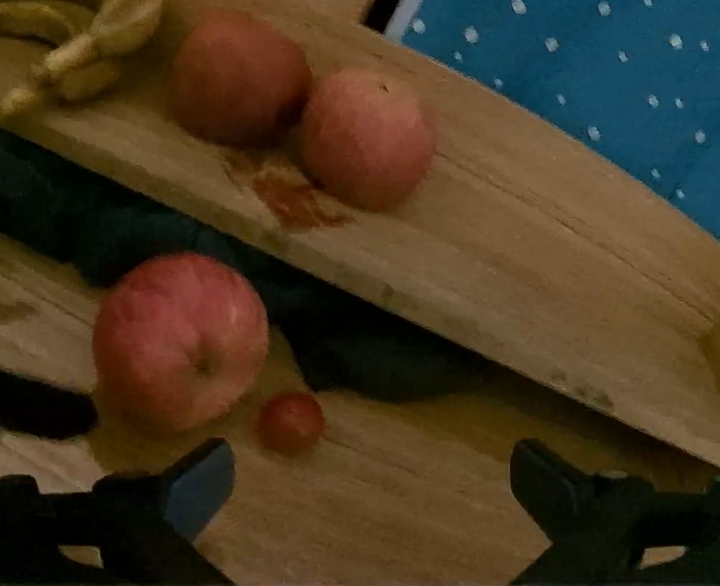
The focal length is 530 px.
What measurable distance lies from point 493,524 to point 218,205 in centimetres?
18.2

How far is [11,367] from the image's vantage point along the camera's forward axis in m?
0.18

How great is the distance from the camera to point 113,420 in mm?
182

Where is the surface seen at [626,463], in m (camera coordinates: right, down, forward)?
(0.165, 0.104, 0.287)

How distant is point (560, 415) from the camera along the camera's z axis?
0.30 metres

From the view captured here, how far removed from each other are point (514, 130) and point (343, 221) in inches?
4.51

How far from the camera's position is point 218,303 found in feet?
0.56

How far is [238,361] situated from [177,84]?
13.3 centimetres

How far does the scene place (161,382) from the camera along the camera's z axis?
15.8cm

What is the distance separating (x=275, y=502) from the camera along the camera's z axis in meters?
0.19

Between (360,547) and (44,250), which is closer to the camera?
(360,547)

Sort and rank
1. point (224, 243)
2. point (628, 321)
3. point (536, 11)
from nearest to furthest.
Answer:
point (224, 243) → point (536, 11) → point (628, 321)

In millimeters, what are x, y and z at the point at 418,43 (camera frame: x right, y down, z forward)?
(32, -139, 271)

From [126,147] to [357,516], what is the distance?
0.18m

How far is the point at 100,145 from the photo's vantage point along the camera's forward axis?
20.2cm

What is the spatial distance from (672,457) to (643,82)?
0.750 ft

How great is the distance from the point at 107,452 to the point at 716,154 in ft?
1.14

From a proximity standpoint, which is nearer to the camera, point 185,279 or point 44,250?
point 185,279

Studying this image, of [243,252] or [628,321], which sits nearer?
[243,252]

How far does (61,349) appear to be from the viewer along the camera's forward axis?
0.640 feet

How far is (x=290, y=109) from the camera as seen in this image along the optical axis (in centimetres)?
23.1

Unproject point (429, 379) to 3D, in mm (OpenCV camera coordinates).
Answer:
(32, 39, 239)

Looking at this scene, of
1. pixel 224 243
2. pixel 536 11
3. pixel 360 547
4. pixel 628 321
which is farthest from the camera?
pixel 628 321
